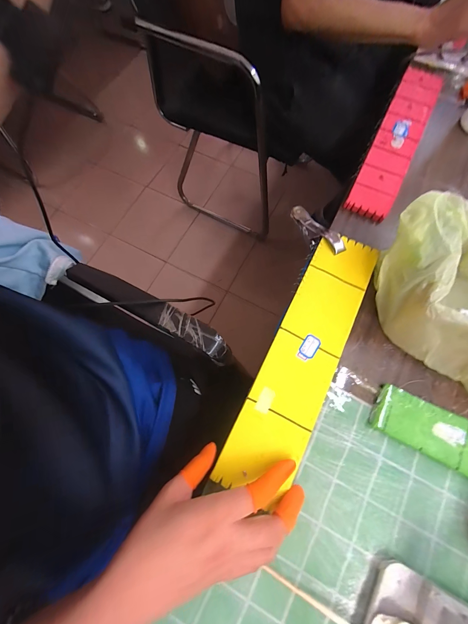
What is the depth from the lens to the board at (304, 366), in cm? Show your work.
Edge pixels: (354, 241), (239, 487)
True size across the line of sight: about 33.6 cm
Apparent size = sqrt((354 - 239)^2 + (487 - 241)^2) = 272 px
Focal length: about 260 px
Depth = focal length * true size / apparent size = 260 * 33.6 / 272 = 32.1 cm
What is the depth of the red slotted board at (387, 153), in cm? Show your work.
Edge pixels: (425, 70), (362, 217)
True size across the line of sight: about 27.9 cm
Apparent size = sqrt((425 - 362)^2 + (217 - 70)^2) = 160 px
Depth = focal length * true size / apparent size = 260 * 27.9 / 160 = 45.3 cm
